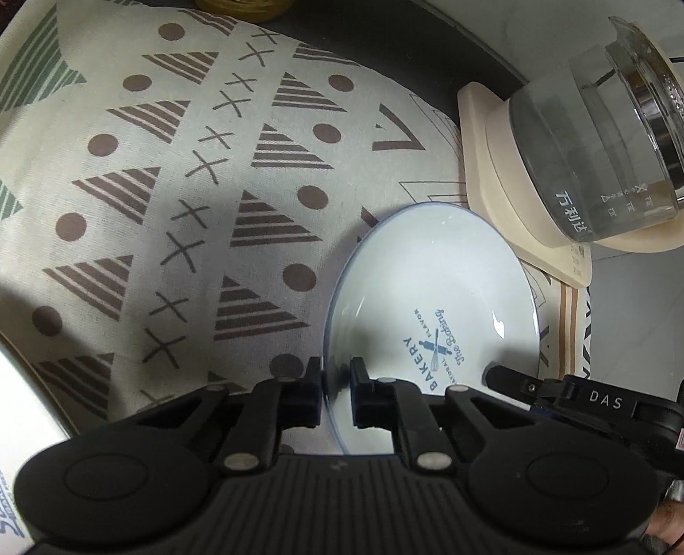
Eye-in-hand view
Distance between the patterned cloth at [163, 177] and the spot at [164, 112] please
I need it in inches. approximately 1.6 in
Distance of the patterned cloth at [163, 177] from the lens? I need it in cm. approximately 13.6 cm
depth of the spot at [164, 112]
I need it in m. approximately 0.139 m
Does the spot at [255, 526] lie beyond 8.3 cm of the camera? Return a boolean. false
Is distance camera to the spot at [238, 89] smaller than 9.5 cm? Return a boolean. false
